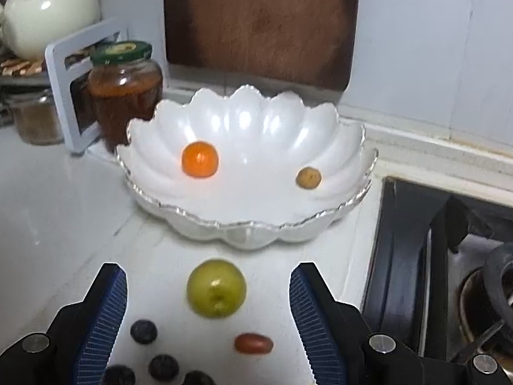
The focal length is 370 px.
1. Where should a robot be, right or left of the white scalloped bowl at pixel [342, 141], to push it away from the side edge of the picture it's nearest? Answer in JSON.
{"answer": "right"}
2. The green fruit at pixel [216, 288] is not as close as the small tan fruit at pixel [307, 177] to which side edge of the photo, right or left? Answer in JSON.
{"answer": "right"}
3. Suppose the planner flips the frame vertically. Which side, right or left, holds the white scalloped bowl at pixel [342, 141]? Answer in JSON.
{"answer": "right"}
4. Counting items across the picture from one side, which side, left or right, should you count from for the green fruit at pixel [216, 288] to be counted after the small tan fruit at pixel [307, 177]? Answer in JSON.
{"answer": "right"}
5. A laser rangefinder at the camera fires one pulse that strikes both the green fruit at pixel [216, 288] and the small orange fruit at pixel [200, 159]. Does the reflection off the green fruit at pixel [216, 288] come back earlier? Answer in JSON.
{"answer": "yes"}
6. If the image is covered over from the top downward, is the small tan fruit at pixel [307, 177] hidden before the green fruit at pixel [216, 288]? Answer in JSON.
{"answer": "yes"}
